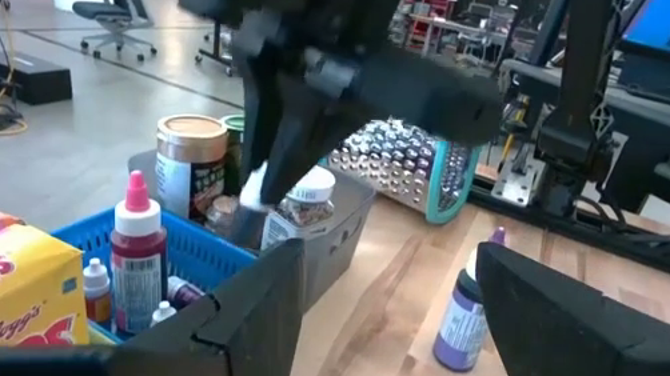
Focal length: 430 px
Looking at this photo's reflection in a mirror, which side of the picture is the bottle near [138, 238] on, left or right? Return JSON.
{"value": "right"}

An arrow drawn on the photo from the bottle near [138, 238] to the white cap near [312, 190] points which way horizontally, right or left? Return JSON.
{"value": "right"}

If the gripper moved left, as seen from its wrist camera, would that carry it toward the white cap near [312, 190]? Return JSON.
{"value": "yes"}

